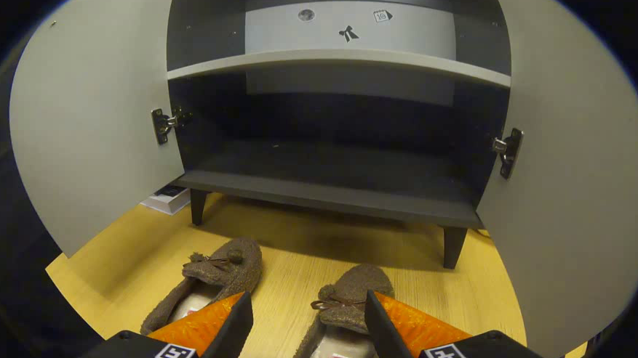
What's the depth of the surface at (x=161, y=228) in this frame? Give it in inches. -> Approx. 14.7 inches
What's the range from the camera to the surface at (x=276, y=41)? Give it in inches. -> Approx. 17.3 inches
What's the depth to the surface at (x=386, y=200)? Give it in inches. -> Approx. 11.1 inches
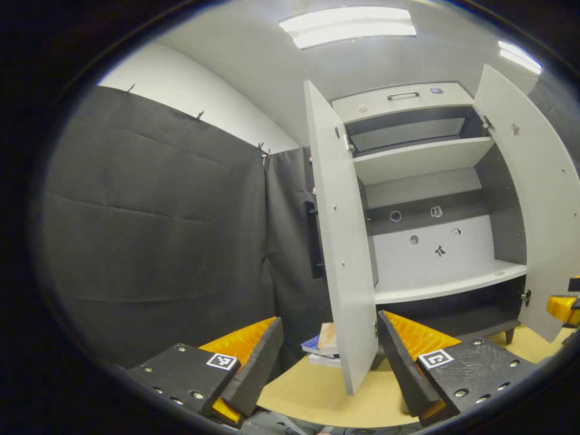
What's the depth of the surface at (x=270, y=153) in this frame? Give it in inches. -> Approx. 54.9 inches
What's the range from the camera to the surface at (x=244, y=285)? Give it in inches. -> Approx. 37.7 inches
What's the depth to the surface at (x=353, y=190)? Give it in inches. -> Approx. 17.1 inches
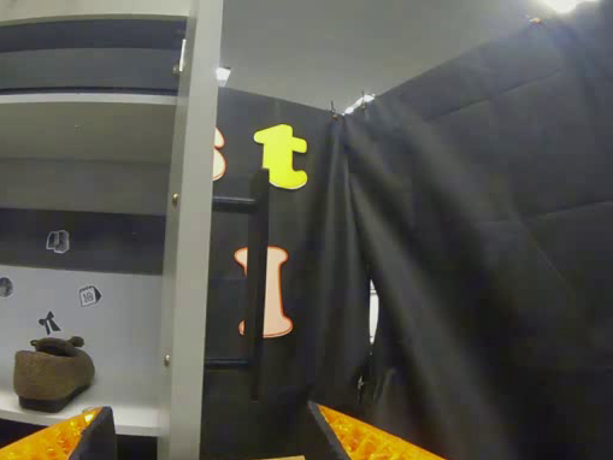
What's the depth of the surface at (x=358, y=459) in this frame? Give it in inches. -> Approx. 4.1 inches
What's the range from the camera to the surface at (x=496, y=100)? Give it in inches. -> Approx. 35.6 inches
What's the depth to the surface at (x=94, y=381)? Give it in inches. -> Approx. 19.5 inches
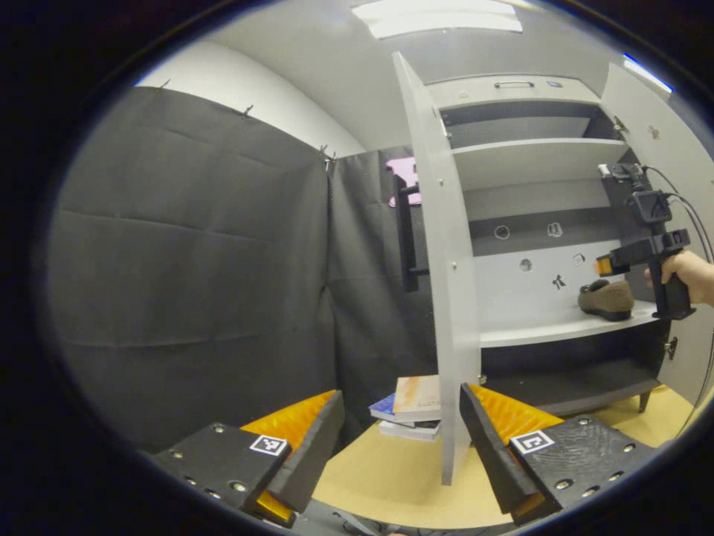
What's the depth of the surface at (x=574, y=192) in this frame? Give it in inches. -> Approx. 17.8 inches
What's the range from the camera to the surface at (x=253, y=392)? Give it in inches. -> Approx. 27.5 inches
What's the depth to the surface at (x=395, y=336)? Give it in inches. -> Approx. 37.2 inches
